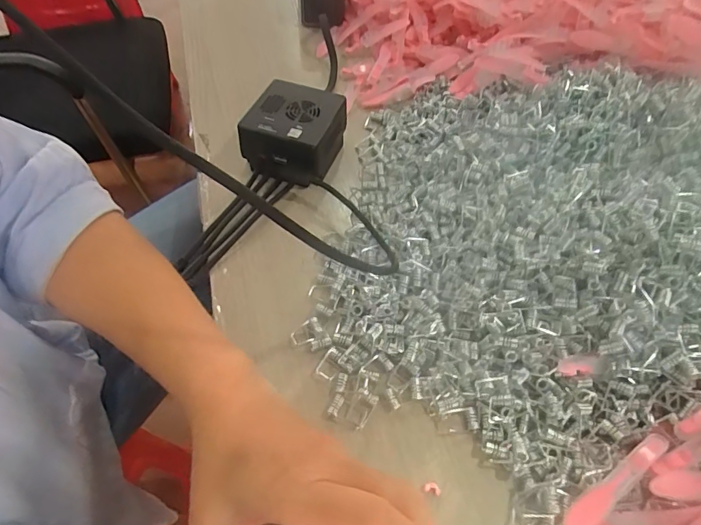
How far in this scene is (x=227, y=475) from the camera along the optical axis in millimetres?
221

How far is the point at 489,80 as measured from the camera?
1.461 feet

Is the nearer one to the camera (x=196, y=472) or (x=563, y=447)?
(x=196, y=472)

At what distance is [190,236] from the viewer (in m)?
0.446

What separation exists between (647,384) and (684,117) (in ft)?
0.699

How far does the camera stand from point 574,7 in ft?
1.471

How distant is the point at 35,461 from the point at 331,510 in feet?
0.617

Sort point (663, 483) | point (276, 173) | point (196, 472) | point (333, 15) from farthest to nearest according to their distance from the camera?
point (333, 15) > point (276, 173) > point (663, 483) > point (196, 472)

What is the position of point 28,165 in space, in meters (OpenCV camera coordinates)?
(-0.194, -0.059, 0.277)

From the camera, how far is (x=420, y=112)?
0.470 metres

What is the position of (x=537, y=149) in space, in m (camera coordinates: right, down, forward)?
(0.156, -0.094, 0.383)

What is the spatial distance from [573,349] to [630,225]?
0.096 meters

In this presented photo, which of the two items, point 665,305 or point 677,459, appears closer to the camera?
point 677,459

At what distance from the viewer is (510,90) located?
431mm

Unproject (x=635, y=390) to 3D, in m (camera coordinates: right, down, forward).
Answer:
(0.182, 0.082, 0.293)

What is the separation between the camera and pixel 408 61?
0.538 m

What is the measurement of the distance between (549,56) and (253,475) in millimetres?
453

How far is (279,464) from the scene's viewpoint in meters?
0.213

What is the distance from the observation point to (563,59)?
0.447 m

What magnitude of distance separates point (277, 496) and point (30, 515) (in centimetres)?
16.4

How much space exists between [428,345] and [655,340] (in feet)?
0.468

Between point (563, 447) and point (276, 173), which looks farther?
point (276, 173)

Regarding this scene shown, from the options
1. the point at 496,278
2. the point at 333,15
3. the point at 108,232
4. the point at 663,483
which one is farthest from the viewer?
the point at 333,15
